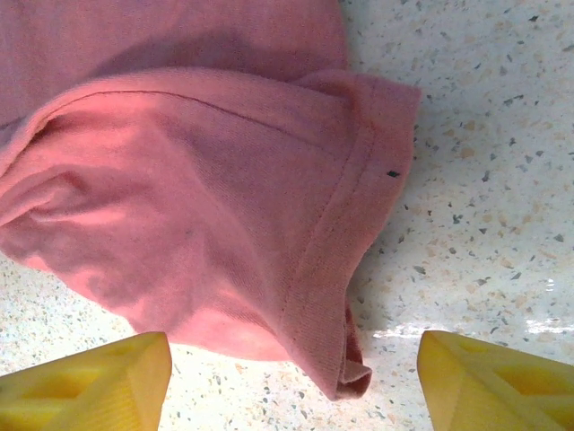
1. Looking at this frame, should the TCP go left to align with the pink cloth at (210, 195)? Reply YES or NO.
YES
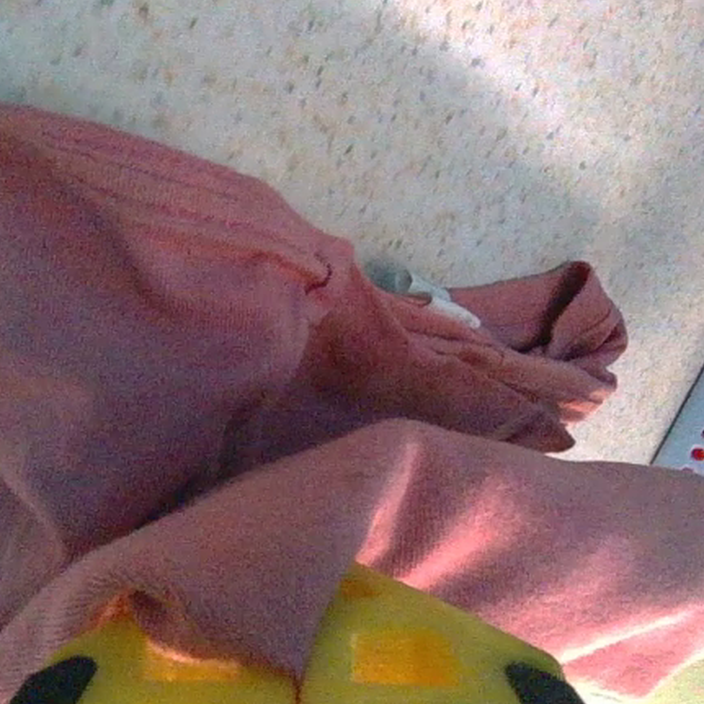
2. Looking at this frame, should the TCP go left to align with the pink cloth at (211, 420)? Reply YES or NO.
YES
